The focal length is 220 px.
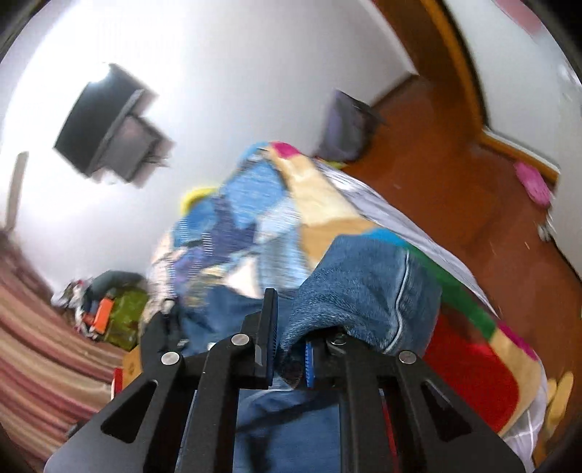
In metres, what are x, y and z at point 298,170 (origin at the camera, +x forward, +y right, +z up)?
(0.695, 0.046, 0.228)

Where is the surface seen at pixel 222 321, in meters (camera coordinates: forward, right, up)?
(0.356, -0.105, -0.135)

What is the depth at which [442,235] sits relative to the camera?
71.2cm

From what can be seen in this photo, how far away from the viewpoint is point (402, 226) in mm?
471

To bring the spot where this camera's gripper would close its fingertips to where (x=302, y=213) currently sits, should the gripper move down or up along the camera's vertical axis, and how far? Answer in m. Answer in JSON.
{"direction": "up", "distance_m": 0.106}

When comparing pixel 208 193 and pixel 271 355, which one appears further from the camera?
pixel 208 193

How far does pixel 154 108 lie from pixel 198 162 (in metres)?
0.508

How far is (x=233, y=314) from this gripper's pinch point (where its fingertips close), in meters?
0.232

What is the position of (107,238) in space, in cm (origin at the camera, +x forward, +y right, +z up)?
(140.2, -141.6, 2.4)

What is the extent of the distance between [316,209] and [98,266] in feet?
6.509

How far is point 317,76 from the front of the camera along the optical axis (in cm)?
124.3

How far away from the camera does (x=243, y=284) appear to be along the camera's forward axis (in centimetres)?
37.2

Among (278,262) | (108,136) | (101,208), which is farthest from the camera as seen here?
(101,208)

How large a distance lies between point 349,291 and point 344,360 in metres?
0.032

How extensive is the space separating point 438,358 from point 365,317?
147 millimetres

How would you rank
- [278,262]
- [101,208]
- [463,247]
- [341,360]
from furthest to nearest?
1. [101,208]
2. [463,247]
3. [278,262]
4. [341,360]

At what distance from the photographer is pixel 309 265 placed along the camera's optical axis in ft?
1.055

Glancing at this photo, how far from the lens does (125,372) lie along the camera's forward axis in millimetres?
858

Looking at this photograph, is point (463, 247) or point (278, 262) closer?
point (278, 262)

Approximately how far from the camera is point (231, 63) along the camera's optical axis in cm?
105.2

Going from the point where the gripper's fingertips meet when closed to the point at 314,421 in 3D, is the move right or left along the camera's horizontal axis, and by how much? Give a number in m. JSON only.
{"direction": "right", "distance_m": 0.028}

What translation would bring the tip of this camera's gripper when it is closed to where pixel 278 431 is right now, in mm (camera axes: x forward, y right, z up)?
(37, -6, -155)

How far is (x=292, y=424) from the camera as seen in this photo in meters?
0.165

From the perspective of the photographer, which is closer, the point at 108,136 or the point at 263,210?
the point at 263,210

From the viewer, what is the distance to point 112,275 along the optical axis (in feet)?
4.647

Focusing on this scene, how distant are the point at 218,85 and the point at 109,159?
85.2cm

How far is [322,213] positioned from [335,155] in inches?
38.14
